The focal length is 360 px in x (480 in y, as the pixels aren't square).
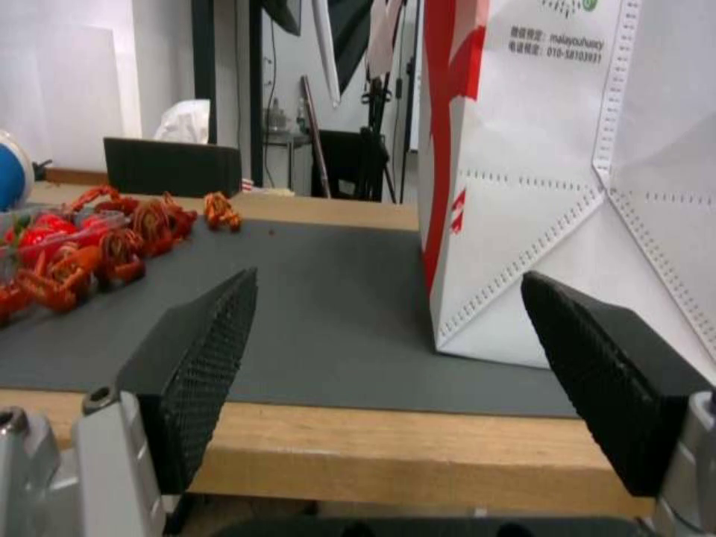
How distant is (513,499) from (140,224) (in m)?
0.424

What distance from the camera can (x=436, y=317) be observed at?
0.261 m

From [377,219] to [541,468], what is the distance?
1.610ft

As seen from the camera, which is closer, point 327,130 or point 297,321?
point 297,321

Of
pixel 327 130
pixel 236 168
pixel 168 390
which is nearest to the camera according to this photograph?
pixel 168 390

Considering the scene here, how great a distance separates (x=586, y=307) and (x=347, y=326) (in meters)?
0.204

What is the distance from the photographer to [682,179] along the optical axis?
0.221 meters

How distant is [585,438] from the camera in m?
0.198

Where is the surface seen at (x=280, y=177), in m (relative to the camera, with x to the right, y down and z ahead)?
(-0.429, -0.359, 1.937)

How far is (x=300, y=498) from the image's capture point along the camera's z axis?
0.181m

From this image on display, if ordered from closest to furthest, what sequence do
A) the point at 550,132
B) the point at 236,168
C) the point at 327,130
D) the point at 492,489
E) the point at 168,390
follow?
the point at 168,390 → the point at 492,489 → the point at 550,132 → the point at 236,168 → the point at 327,130

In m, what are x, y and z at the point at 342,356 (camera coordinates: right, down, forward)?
(-0.012, 0.046, 0.251)

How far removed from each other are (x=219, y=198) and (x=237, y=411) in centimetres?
41.4

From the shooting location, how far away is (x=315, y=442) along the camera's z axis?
0.598ft

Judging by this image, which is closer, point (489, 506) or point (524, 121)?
point (489, 506)

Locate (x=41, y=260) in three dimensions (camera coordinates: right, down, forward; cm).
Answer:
(-25.1, -0.4, 28.2)

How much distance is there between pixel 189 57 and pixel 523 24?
3.210 feet

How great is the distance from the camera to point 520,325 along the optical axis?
0.247m

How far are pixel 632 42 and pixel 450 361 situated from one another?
18.3 centimetres

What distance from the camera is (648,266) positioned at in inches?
9.15

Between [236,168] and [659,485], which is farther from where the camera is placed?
[236,168]

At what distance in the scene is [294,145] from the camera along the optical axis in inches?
81.22

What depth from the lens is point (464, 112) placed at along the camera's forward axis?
0.228 m
